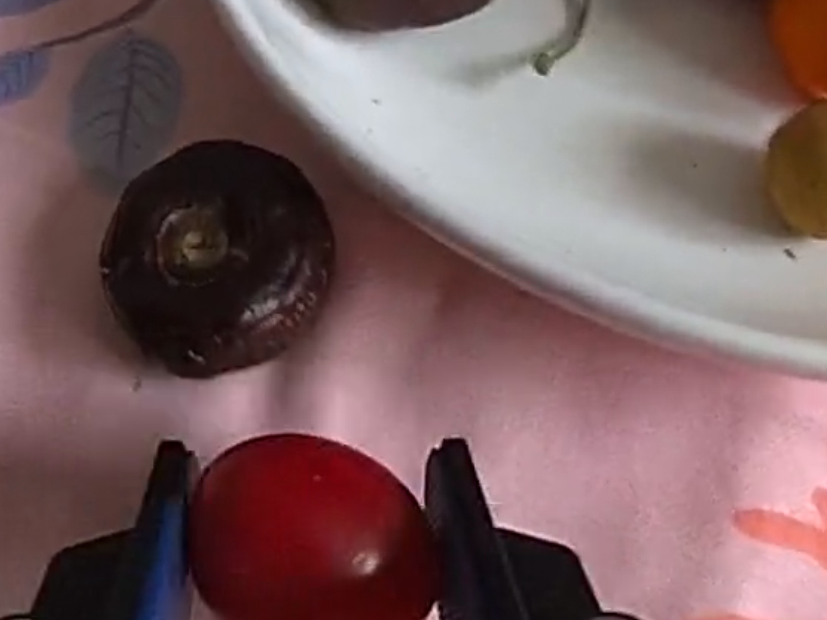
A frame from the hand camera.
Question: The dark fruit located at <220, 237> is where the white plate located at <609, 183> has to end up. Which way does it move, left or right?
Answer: left

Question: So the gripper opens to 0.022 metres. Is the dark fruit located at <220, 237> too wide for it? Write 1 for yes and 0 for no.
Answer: 1

